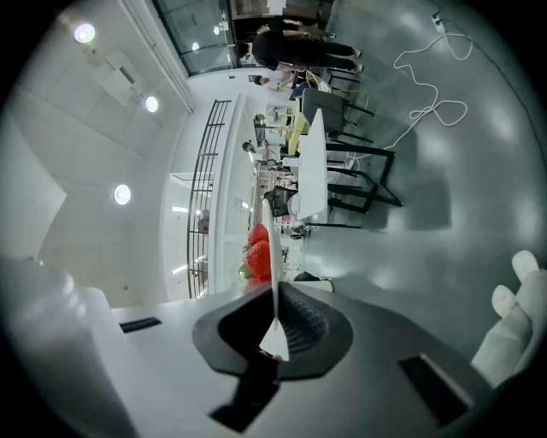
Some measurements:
Depth-wise, the spot at <356, 220> or the spot at <358, 295>: which comes first? spot at <358, 295>
Compare the depth of the spot at <297, 210> and the spot at <166, 185>. Which is farther? spot at <166, 185>
How far is the spot at <178, 133> from where the picture was taken (feet)? No need to be exact. 13
